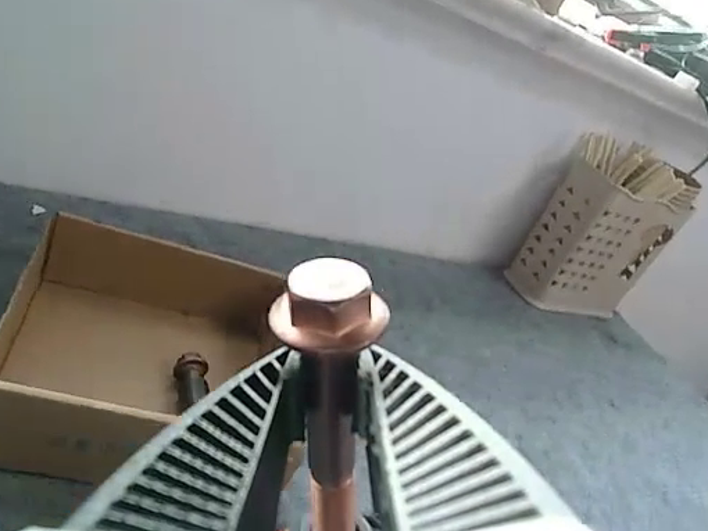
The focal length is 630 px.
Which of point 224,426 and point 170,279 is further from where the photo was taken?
point 170,279

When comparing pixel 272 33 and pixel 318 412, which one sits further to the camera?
pixel 272 33

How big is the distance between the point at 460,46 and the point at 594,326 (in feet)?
1.208

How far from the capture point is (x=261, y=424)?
106 mm

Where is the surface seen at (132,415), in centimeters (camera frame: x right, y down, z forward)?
(-9.9, 6.7, 27.8)

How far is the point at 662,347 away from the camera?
3.066 feet

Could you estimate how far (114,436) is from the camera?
0.283m

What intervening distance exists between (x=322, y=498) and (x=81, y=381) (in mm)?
262

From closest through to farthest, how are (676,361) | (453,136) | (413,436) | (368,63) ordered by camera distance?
1. (413,436)
2. (368,63)
3. (453,136)
4. (676,361)

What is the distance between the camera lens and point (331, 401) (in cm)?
11.7

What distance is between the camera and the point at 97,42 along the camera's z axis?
43.4 centimetres

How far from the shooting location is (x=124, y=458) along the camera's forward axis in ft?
0.960

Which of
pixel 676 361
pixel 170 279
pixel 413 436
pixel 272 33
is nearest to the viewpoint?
pixel 413 436

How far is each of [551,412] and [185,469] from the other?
0.492m

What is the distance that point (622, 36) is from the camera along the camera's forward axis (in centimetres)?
64.1

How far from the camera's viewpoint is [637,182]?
2.246 feet

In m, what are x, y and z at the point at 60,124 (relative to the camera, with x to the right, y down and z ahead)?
(-0.215, -0.104, 0.457)

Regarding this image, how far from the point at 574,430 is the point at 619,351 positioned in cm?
20.9

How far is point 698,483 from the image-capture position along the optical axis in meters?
0.546

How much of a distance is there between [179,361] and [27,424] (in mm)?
105

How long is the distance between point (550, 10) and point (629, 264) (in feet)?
0.990

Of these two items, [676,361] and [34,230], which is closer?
[34,230]

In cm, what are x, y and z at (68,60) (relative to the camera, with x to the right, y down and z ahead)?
(-19.8, -14.3, 43.3)
